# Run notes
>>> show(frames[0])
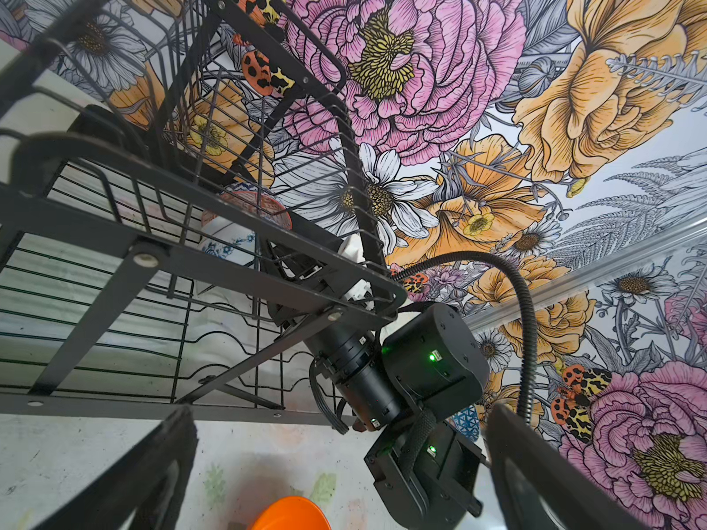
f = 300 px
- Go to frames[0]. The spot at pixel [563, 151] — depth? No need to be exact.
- Around 53 centimetres.
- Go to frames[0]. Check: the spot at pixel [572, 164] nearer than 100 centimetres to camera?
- Yes
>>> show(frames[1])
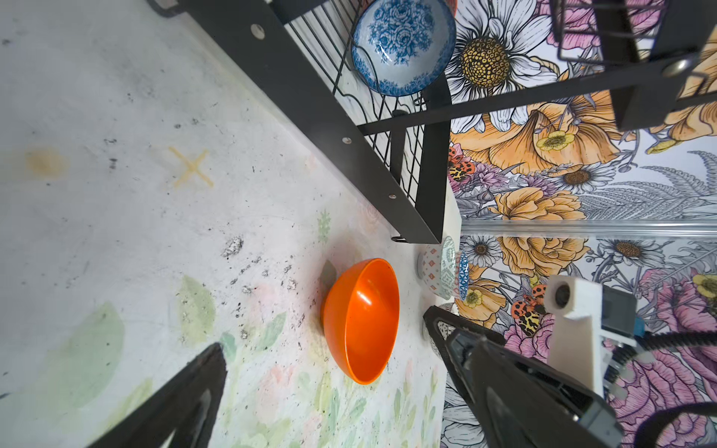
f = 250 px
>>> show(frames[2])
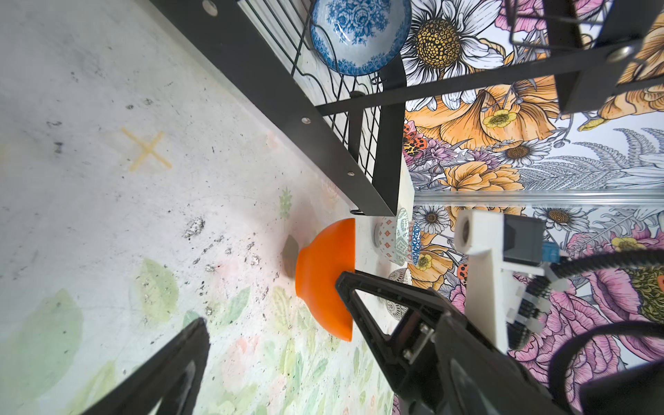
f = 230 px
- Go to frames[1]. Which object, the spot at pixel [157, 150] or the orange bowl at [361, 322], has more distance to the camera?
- The orange bowl at [361, 322] is the more distant one.
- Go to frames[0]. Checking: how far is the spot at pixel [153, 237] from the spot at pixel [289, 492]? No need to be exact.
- About 35 centimetres, straight-line.
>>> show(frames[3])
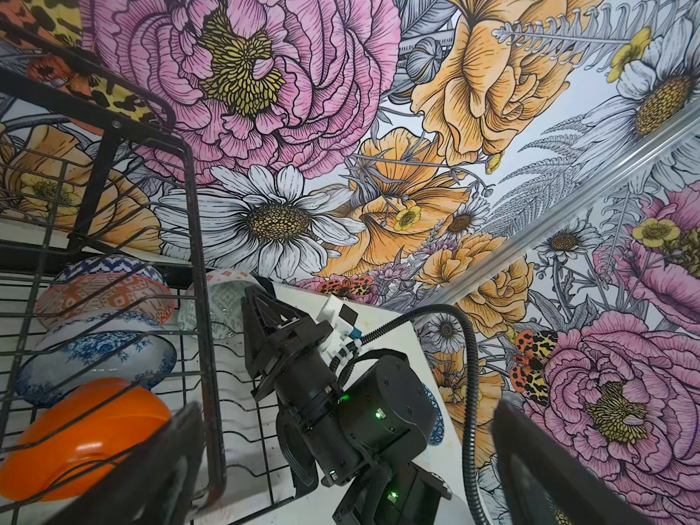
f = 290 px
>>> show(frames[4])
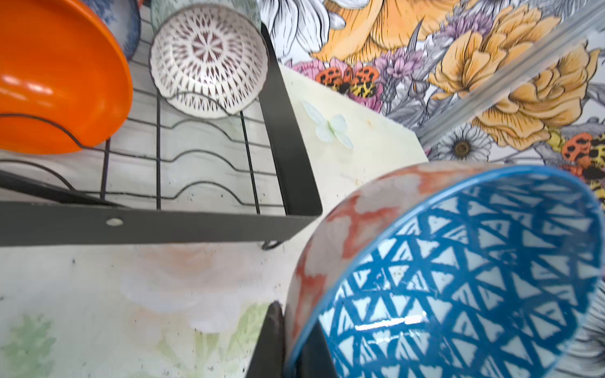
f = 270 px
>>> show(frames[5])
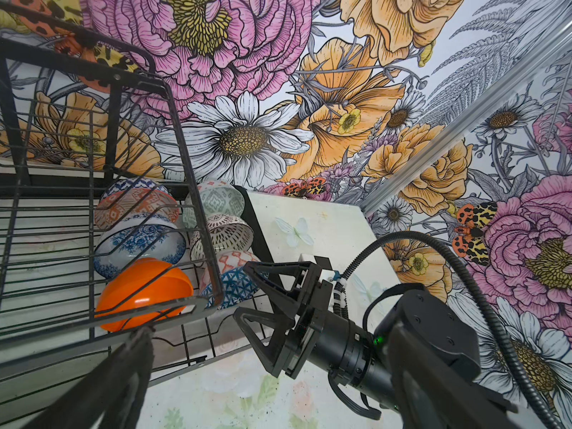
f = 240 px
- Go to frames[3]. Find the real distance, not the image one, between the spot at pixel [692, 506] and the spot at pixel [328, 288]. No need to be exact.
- 72 centimetres or so.
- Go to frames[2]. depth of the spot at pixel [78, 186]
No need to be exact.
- Close to 12 centimetres.
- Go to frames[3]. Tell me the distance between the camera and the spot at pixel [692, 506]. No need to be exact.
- 49 centimetres, roughly.
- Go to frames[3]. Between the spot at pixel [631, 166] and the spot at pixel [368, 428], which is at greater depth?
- The spot at pixel [631, 166] is farther.
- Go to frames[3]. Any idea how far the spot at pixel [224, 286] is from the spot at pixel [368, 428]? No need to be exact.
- ~30 centimetres
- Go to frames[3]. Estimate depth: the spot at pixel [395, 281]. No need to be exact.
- The depth is 77 centimetres.
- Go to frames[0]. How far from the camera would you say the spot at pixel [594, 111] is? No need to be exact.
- The camera is 48 centimetres from the spot at pixel [594, 111].
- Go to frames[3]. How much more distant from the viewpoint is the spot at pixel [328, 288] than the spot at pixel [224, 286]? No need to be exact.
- Roughly 26 centimetres.
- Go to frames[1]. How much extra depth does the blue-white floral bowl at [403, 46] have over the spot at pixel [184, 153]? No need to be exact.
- By about 17 centimetres.
